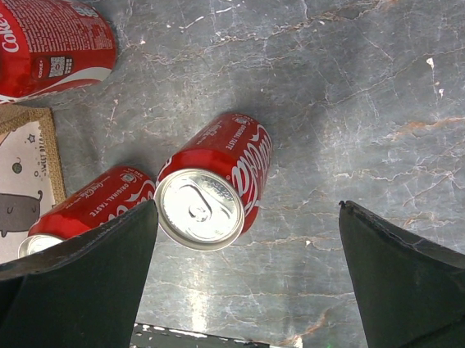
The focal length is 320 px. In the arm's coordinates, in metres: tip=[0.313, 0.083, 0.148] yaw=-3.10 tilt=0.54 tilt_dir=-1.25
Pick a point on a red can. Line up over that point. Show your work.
Red can: at (51, 45)
Going straight down, the gripper lands at: (262, 170)
Error right in the image ≈ -0.128 m
Error up in the image ≈ 0.073 m
Image right, in the arm's axes = (cos(yaw), sin(yaw)) = (cos(-3.10), sin(-3.10)) = (-0.999, -0.042)
Image up, in the arm's axes = (-sin(yaw), cos(yaw)) = (0.042, -0.999)
Move = error right × image right + error up × image up = -0.128 × (-0.999, -0.042) + 0.073 × (0.042, -0.999) = (0.131, -0.068) m
Goal = tip + move = (0.313, 0.083) + (0.131, -0.068) = (0.444, 0.015) m
Length of the move = √(0.131² + (-0.068)²) = 0.148 m
Lined up already (within 0.02 m)? 0.148 ≥ 0.02, so no
